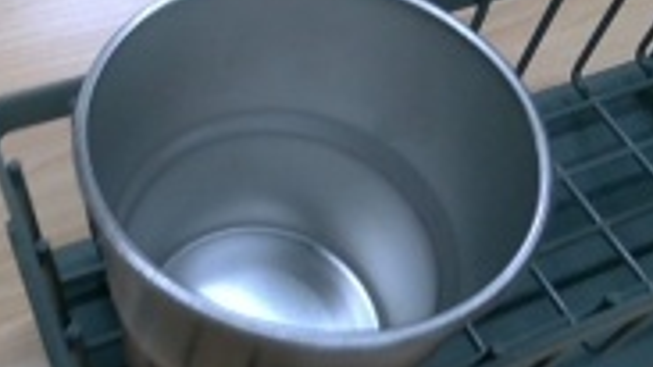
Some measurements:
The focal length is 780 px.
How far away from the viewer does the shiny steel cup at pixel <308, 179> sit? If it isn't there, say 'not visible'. Approximately 7.2 in
